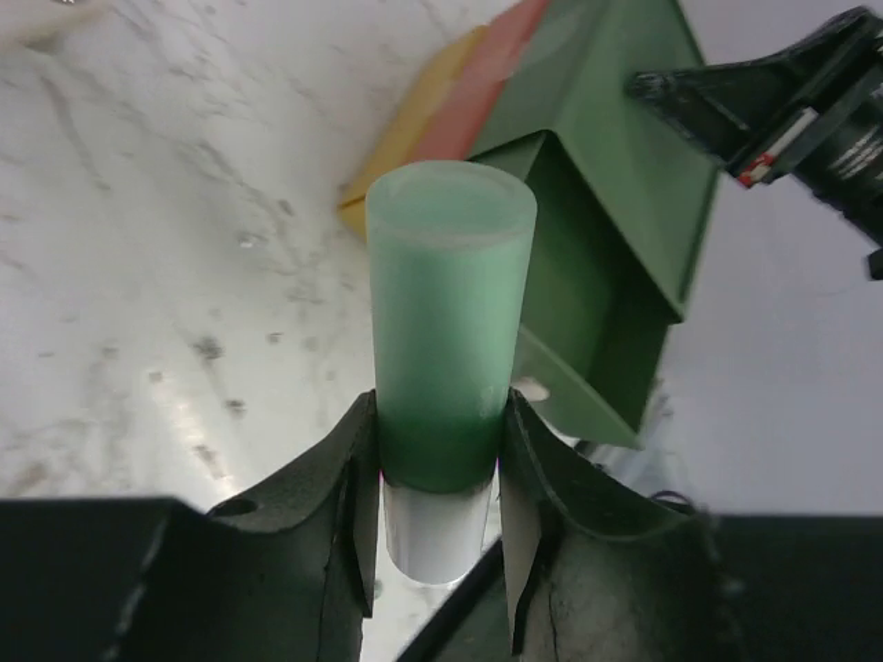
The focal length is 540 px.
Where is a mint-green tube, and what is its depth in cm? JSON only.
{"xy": [449, 221], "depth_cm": 9.4}
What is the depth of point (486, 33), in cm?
44.2
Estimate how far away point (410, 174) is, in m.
0.104
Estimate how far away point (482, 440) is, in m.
0.113
